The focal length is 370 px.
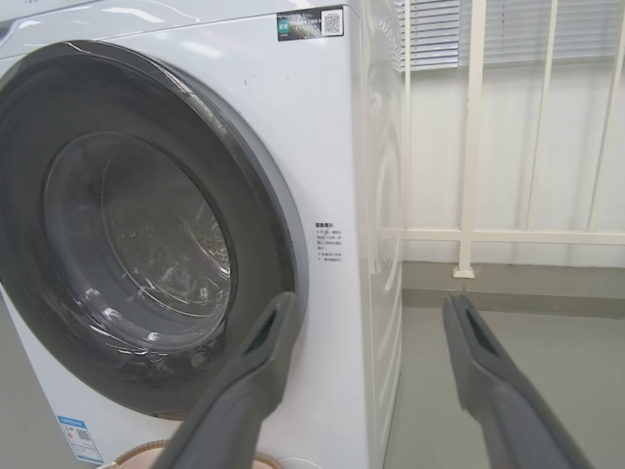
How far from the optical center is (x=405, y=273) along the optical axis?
1.326m

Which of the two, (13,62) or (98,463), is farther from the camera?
(98,463)

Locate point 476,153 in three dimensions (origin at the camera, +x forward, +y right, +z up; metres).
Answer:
(1.159, 0.521, 0.261)

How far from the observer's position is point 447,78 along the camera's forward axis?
3.971ft

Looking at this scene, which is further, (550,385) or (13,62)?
(550,385)

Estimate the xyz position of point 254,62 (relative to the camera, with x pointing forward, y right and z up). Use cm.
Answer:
(39.4, -5.6, 16.9)

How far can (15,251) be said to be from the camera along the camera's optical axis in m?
0.560

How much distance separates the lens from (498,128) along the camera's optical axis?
1188 mm

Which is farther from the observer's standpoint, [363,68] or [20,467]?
[20,467]

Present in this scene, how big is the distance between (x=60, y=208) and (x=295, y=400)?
42.5cm

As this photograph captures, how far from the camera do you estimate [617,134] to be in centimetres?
106.3

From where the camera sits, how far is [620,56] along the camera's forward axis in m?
0.987

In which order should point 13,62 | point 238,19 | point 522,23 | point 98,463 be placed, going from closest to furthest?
point 238,19
point 13,62
point 98,463
point 522,23

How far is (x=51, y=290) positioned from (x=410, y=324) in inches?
35.49

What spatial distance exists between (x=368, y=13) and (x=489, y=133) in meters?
0.946

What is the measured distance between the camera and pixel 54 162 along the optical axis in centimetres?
51.9

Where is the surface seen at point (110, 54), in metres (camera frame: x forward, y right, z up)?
(0.399, -0.195, 0.173)

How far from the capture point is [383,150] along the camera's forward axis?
1.710ft

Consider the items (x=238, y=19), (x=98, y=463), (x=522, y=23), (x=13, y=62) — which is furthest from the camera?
(x=522, y=23)

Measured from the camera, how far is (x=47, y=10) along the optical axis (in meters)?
0.467

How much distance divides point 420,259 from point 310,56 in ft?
3.784

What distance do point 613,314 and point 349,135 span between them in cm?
116.9

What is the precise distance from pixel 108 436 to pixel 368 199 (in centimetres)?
62.7
